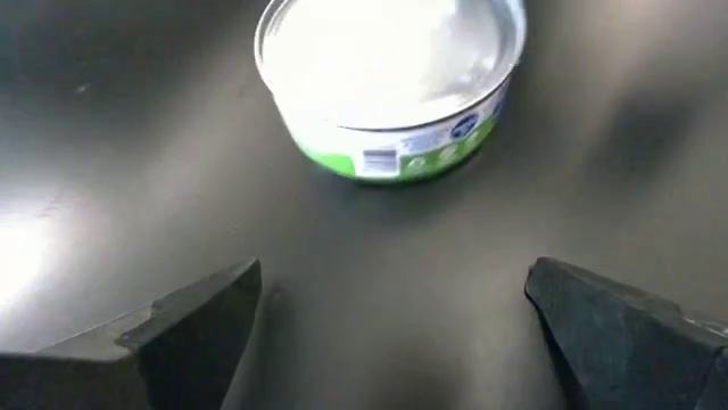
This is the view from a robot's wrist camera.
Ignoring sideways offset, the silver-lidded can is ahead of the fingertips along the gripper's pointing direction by 0.8 cm.
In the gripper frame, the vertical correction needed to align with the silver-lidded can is 5.7 cm up.
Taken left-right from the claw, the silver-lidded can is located 0.6 cm to the right.
